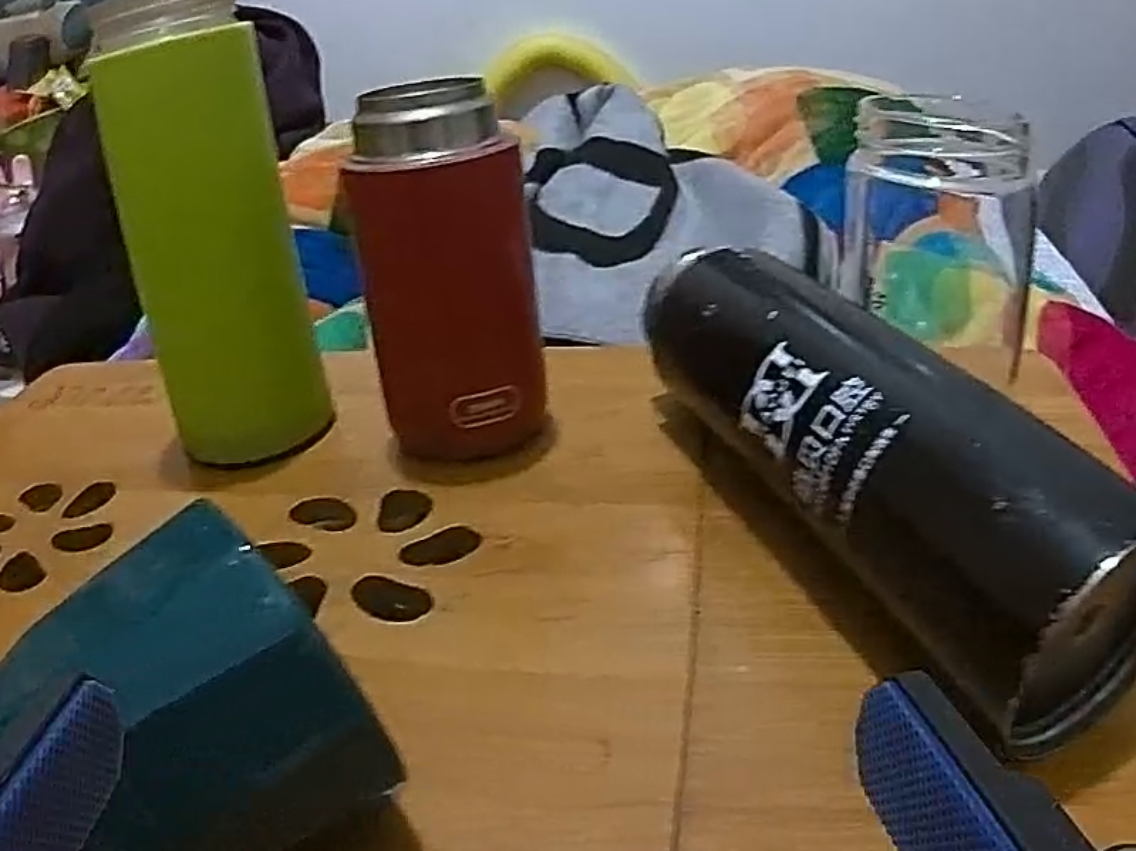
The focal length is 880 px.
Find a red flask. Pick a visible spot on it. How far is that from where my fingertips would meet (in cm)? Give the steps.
Where the fingertips would meet: at (486, 680), depth ≈ 12.9 cm
Red flask: at (432, 176), depth ≈ 26.3 cm
Forward = object depth - fingertip depth = 26.3 - 12.9 = 13.4 cm
Right of the fingertips ≈ -1.5 cm
Down from the fingertips ≈ -11.7 cm
Total distance = sqrt(forward^2 + right^2 + down^2) = sqrt(13.4^2 + (-1.5)^2 + (-11.7)^2) = 17.9 cm
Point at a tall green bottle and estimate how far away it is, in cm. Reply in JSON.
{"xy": [172, 61], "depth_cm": 26.1}
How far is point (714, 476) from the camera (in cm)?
28.6
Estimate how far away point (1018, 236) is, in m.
0.240
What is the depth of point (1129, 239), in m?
1.341
